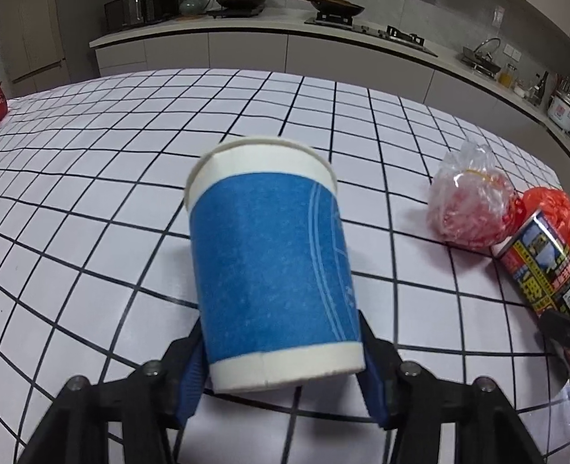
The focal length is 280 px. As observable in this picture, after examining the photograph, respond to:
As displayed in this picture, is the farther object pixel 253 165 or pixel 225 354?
pixel 253 165

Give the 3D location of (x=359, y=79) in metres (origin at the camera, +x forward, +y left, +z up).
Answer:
(1.253, -0.394, 0.809)

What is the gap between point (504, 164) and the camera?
0.267 metres

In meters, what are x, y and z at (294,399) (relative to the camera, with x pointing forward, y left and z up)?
(0.103, -0.005, -0.072)

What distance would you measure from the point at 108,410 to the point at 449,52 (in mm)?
2175

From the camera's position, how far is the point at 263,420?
3.78 inches

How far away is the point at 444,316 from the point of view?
0.438ft

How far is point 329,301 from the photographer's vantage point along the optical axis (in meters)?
0.082

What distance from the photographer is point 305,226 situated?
9.1 cm

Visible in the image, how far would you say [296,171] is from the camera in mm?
100

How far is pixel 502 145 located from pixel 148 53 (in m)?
1.752

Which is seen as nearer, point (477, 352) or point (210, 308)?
point (210, 308)

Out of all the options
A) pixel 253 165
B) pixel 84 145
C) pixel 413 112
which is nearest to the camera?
pixel 253 165

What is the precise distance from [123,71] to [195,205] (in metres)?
1.898

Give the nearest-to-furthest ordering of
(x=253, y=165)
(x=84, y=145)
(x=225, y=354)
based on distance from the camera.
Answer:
(x=225, y=354)
(x=253, y=165)
(x=84, y=145)

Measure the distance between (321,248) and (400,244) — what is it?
97 mm

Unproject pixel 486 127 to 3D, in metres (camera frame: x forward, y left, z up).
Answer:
(1.235, -1.215, 0.643)

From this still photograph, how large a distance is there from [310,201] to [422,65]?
1.492 metres

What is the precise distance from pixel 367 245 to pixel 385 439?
110 millimetres

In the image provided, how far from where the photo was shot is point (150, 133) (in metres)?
0.225

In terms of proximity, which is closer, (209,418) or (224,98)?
(209,418)

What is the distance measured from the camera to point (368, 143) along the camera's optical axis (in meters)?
0.238

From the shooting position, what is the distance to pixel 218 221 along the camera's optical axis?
0.302 feet
